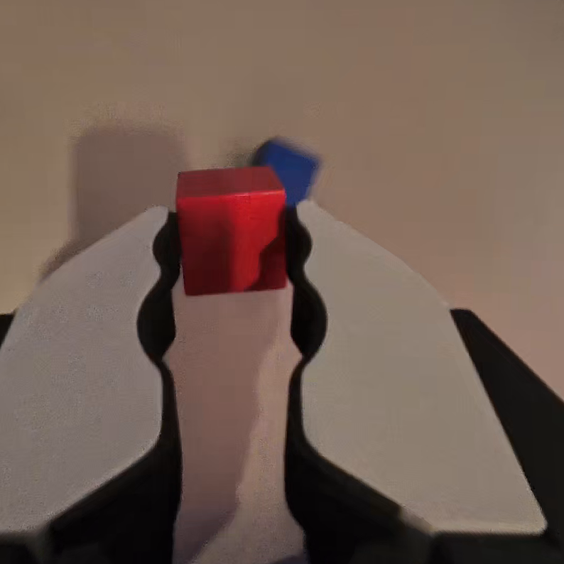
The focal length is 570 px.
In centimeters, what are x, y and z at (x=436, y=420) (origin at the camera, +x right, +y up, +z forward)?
(2.0, -1.8, 8.0)

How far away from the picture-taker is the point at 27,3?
23.9 centimetres

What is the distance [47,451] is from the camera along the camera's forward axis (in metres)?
0.07

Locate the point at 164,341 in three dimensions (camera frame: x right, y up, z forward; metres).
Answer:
(-0.023, -0.011, 0.108)

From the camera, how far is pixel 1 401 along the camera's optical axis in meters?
0.08

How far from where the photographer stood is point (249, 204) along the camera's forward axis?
0.423ft

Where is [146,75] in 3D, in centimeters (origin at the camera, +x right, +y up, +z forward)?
(-6.5, 9.8, 25.8)

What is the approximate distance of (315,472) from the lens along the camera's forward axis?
7.3cm

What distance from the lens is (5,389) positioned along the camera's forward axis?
0.260 ft

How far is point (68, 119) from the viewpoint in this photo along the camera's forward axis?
0.806 ft

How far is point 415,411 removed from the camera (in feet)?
0.26

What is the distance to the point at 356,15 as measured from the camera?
0.30 m
